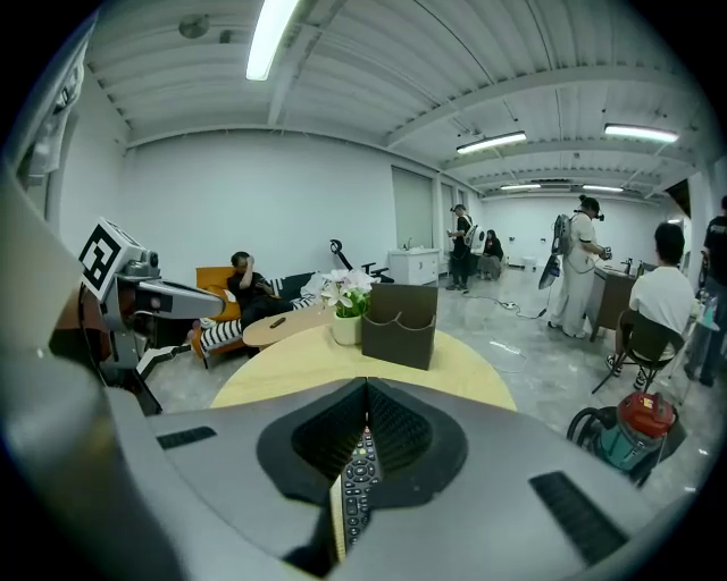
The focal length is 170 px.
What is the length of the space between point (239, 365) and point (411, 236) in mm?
3769

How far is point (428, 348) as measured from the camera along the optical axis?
0.326 metres

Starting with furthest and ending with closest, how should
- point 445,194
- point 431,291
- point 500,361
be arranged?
point 445,194 → point 500,361 → point 431,291

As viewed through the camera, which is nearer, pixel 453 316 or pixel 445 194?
pixel 453 316

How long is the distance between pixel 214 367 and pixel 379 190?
3.493 m

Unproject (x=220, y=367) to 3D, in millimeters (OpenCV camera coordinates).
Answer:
(-1443, 740, 1327)

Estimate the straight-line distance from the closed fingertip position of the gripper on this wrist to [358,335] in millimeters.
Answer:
342

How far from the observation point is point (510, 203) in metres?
4.104

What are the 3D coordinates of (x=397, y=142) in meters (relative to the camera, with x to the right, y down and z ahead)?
(0.519, -2.539, 2.325)

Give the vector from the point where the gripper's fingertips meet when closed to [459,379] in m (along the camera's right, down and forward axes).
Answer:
(0.193, 0.121, 0.191)

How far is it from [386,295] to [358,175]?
2922 mm

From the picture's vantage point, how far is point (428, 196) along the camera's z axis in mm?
3841

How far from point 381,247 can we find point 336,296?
2.783 m

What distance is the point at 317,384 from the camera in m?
0.323

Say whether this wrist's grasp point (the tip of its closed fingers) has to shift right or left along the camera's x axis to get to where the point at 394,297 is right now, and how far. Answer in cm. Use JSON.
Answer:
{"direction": "right", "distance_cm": 7.3}

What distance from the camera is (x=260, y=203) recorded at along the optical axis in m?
1.885

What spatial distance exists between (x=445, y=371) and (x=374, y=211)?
297.0 cm

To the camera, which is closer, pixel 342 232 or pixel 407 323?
pixel 407 323

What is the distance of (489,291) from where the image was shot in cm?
293.2

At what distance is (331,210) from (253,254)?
4.188 feet

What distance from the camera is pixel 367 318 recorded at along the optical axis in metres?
0.387

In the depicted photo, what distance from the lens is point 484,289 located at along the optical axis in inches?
119.28

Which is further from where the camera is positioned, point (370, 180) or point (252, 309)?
point (370, 180)

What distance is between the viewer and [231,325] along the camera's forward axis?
1449 millimetres

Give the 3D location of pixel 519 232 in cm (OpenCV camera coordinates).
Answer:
(477.8, -189.7, 412.8)

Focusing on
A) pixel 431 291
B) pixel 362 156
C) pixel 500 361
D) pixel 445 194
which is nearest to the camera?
pixel 431 291

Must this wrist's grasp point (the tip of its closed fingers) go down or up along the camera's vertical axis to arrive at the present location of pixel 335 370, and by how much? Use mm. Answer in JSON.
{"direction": "down", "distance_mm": 121}
